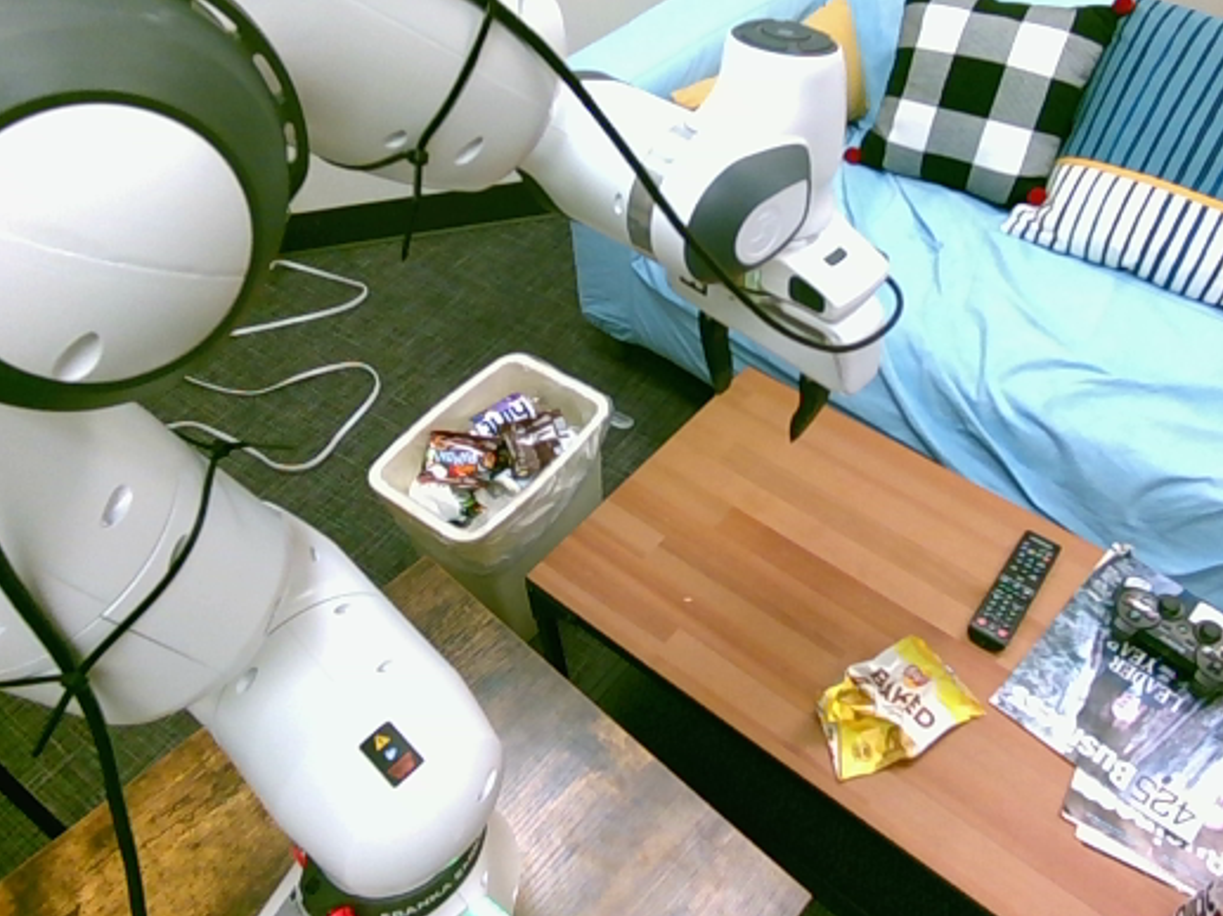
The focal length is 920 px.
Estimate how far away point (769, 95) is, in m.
0.56
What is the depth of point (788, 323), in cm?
71.0
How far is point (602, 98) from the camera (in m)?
0.58
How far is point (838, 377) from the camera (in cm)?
70.0
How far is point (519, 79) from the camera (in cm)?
35.4
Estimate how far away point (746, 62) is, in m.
0.56
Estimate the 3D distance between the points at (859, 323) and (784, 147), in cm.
15.7
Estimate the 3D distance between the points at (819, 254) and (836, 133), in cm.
8.7
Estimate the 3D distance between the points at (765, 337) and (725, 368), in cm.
9.4
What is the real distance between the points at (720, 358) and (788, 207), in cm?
25.9
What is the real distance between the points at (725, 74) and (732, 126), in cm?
4.1
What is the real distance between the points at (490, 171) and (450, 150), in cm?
2.7
